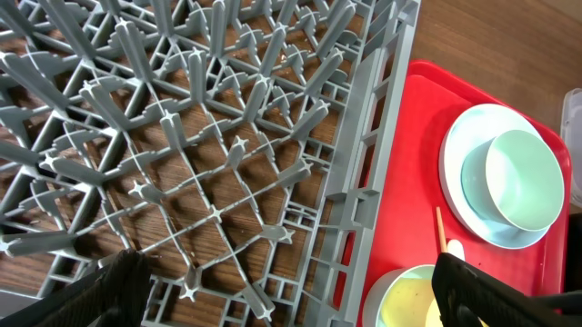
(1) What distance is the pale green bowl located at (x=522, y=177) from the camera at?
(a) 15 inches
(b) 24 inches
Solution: (a) 15 inches
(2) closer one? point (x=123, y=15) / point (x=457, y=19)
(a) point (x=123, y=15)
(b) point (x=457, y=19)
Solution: (a) point (x=123, y=15)
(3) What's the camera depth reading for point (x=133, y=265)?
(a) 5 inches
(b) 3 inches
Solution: (b) 3 inches
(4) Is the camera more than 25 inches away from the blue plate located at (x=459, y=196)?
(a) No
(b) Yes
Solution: (a) No
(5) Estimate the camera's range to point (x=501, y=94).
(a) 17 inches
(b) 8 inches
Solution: (a) 17 inches
